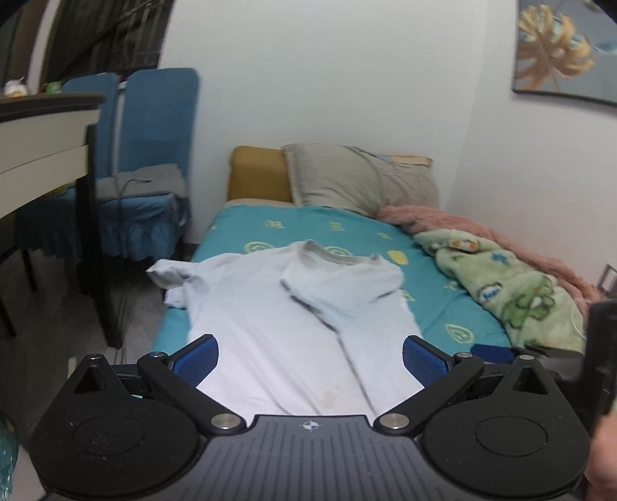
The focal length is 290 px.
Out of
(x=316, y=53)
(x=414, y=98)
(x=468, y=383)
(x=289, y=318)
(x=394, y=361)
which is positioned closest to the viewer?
(x=468, y=383)

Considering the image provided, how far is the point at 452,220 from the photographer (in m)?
0.865

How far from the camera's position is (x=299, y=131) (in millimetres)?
1135

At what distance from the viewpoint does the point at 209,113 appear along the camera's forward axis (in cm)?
105.4

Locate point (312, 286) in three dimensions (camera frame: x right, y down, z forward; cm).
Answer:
(0.2, 3.3, 54.2)

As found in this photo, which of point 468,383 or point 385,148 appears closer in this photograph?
point 468,383

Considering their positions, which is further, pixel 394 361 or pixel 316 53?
pixel 316 53

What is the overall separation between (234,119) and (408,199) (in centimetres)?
81.1

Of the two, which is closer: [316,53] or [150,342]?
[150,342]

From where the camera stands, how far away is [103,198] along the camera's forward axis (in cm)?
74.1

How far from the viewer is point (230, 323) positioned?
0.405 metres

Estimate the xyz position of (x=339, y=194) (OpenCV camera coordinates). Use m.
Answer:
(0.102, -0.274, 1.026)

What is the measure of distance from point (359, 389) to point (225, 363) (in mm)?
175

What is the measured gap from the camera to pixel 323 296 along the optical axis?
0.512m

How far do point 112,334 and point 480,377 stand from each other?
0.955 metres

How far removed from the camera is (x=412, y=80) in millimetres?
1062

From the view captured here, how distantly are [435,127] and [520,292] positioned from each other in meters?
0.968

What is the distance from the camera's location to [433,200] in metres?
1.172

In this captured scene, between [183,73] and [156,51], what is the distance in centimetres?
23.9

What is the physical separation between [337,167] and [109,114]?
104.4 centimetres

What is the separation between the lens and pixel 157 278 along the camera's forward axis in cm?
49.5

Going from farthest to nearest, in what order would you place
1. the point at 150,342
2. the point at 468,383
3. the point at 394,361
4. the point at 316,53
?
1. the point at 316,53
2. the point at 150,342
3. the point at 394,361
4. the point at 468,383

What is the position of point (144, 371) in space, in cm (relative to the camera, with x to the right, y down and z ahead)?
(-5.4, 3.3, 7.8)
